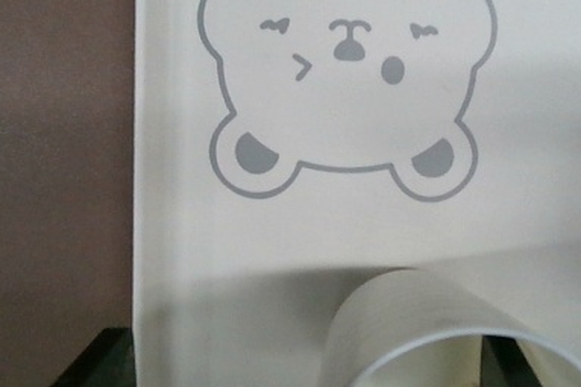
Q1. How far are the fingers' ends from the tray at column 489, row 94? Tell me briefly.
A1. 109 mm, roughly.

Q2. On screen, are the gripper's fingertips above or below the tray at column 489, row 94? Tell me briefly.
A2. The gripper's fingertips appear below the tray at column 489, row 94 in the picture.

